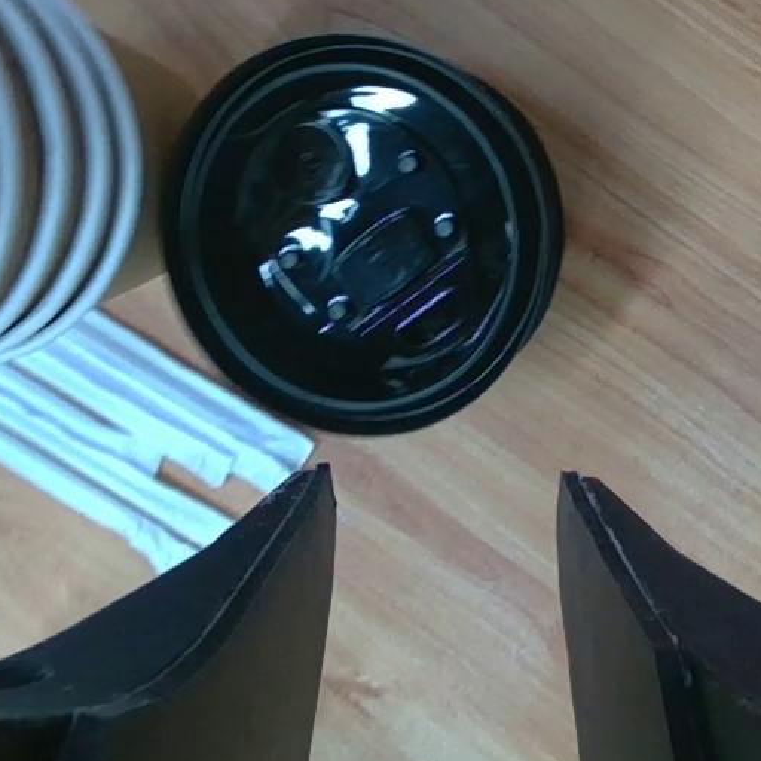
the lids width across - 9.2 centimeters
